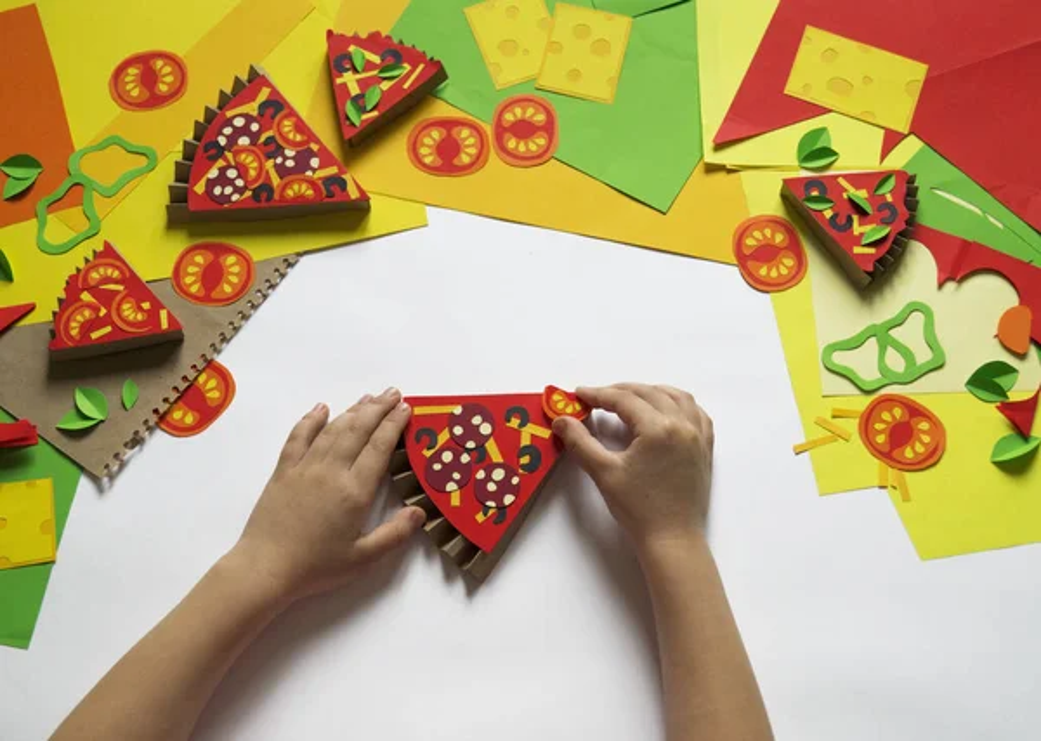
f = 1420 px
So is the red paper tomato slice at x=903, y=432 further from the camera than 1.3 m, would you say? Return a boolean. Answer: False
